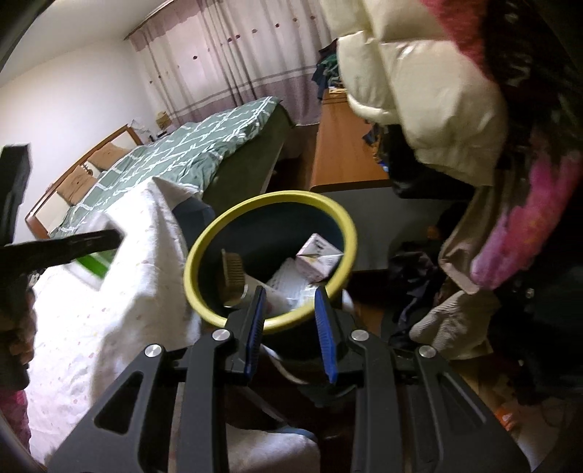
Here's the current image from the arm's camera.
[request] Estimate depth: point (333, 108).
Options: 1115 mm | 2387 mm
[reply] 1115 mm
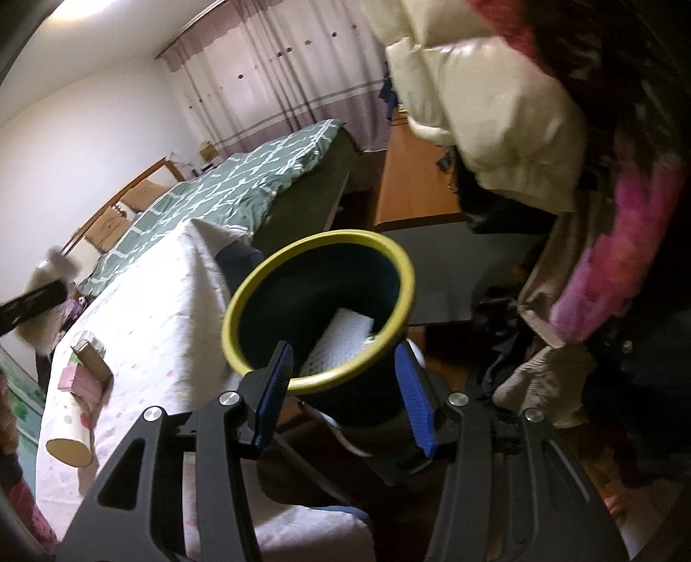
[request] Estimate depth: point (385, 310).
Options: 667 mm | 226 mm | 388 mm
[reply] 388 mm
